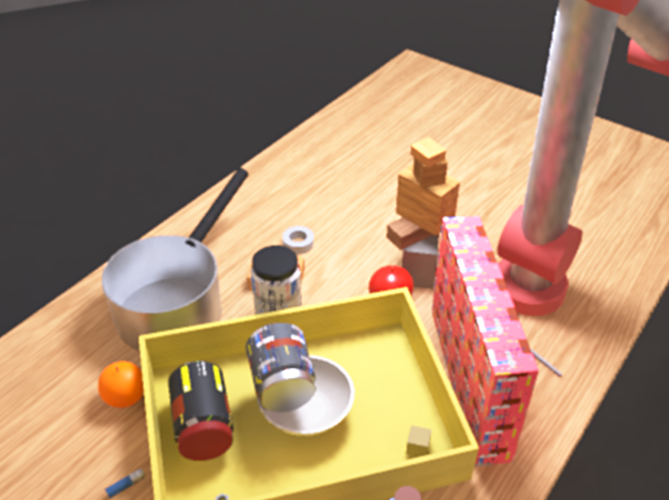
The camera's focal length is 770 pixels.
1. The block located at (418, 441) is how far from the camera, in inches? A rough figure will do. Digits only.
40
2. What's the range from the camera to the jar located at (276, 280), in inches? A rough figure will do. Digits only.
44
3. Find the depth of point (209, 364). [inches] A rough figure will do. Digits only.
42
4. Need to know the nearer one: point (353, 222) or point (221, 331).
point (221, 331)
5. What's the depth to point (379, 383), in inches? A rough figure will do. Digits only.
45
